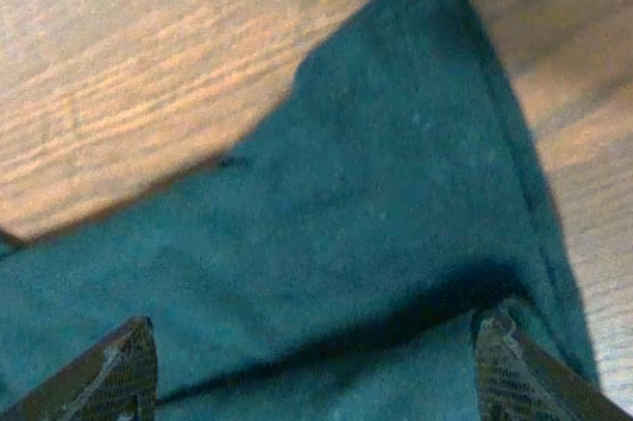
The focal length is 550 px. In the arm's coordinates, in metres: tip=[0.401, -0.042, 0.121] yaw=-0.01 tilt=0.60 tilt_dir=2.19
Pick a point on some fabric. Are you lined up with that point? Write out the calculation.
Fabric: at (313, 264)
Where the gripper would land, going straight down: (439, 265)
Offset right in the image ≈ -0.053 m
Offset up in the image ≈ -0.003 m
Image right, in the arm's axes = (cos(yaw), sin(yaw)) = (cos(-0.01), sin(-0.01)) = (1.000, -0.010)
Image up, in the arm's axes = (-sin(yaw), cos(yaw)) = (0.010, 1.000)
Move = offset right · image right + offset up · image up = -0.053 · (1.000, -0.010) + (-0.003) · (0.010, 1.000) = (-0.053, -0.002) m
Goal = tip + move = (0.401, -0.042) + (-0.053, -0.002) = (0.348, -0.044) m
Distance to move = √((-0.053)² + (-0.002)²) = 0.053 m
Lined up (within 0.02 m)? 0.053 ≥ 0.02, so no
